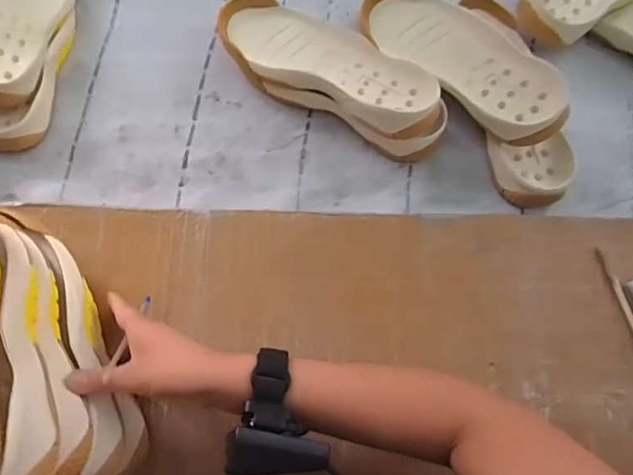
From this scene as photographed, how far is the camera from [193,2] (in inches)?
24.89

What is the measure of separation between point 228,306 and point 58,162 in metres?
0.26

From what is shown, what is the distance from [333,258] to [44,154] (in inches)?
13.16

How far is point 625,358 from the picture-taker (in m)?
0.50

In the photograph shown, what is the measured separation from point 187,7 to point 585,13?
45.7 cm

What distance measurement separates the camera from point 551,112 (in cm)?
54.2

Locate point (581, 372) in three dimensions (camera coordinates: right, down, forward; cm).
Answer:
(24.6, 12.9, 50.1)

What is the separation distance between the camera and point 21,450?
0.934ft

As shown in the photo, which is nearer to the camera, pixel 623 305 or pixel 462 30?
pixel 623 305

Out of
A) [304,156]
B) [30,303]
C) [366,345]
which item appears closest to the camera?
[30,303]

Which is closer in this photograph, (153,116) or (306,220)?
(306,220)

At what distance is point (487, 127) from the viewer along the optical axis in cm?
57.4

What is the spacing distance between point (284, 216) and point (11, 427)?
0.31m

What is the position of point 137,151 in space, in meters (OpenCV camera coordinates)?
(-0.202, -0.094, 0.561)

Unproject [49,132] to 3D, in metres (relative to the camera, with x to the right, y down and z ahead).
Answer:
(-0.298, -0.116, 0.551)

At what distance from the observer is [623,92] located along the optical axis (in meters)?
0.66

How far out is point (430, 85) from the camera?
54.8 cm

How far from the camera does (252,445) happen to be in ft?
1.09

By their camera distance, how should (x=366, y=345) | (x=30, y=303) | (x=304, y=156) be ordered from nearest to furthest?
(x=30, y=303), (x=366, y=345), (x=304, y=156)

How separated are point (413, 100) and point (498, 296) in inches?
8.48

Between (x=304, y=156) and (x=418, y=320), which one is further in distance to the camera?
(x=304, y=156)

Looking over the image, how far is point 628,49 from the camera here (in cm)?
64.3

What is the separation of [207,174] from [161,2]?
0.24 meters
